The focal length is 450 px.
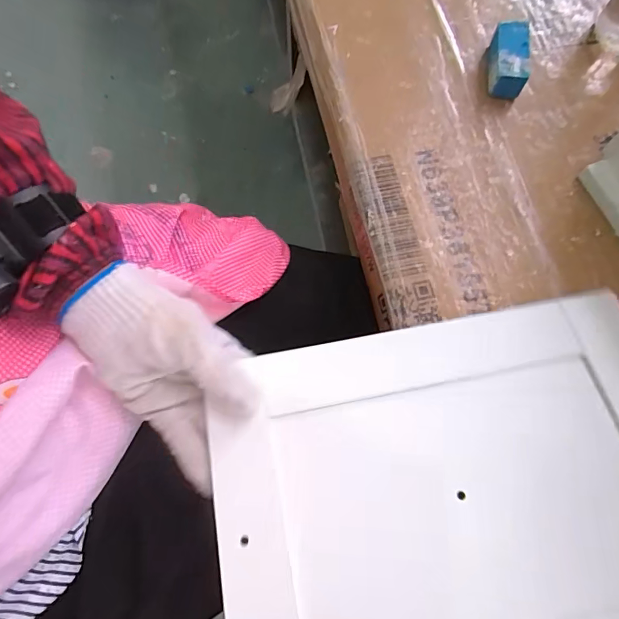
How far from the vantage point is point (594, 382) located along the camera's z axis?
11.28 inches

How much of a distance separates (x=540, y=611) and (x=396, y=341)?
164 mm

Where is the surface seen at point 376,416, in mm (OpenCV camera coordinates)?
(42, 68, 284)

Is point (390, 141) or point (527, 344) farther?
point (390, 141)

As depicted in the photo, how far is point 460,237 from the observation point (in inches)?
13.34

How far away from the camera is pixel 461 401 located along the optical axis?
28.5 centimetres

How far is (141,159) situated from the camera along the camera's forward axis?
1.276 meters

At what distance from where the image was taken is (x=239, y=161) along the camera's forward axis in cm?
121.0

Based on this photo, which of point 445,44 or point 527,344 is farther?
point 445,44

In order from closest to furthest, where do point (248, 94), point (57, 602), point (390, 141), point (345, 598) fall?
point (345, 598) < point (57, 602) < point (390, 141) < point (248, 94)

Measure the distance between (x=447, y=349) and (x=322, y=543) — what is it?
0.144 m

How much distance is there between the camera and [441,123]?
0.366 m

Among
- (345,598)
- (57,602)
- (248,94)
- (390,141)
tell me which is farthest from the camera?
(248,94)

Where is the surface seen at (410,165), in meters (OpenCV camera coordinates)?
(0.079, -0.112, 0.354)

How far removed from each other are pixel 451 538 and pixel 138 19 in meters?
1.521

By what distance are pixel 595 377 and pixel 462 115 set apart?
0.737ft

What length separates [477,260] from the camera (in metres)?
0.335

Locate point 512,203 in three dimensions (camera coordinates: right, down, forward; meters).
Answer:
(0.155, -0.081, 0.350)

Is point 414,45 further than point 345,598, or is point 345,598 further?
point 414,45

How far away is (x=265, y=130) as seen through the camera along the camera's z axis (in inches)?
46.53

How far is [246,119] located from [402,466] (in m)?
1.137

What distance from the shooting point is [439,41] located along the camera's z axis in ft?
1.263

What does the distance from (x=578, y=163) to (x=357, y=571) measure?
338mm
